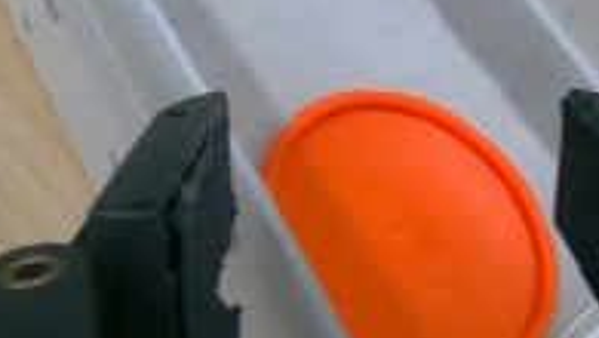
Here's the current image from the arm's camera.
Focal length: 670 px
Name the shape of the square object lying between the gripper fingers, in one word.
Round
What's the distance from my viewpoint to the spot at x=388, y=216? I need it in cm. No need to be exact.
32
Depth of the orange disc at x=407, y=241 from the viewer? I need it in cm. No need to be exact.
32
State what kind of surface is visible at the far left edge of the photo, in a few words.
A light wood-look surface
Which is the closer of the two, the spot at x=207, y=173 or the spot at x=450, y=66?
spot at x=207, y=173
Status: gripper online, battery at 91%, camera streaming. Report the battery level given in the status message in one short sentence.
The battery is at 91%.
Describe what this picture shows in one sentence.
A round orange object with a raised rim lies in a pale grey tray or box, with dark gripper fingers at the left and right edges of the view.
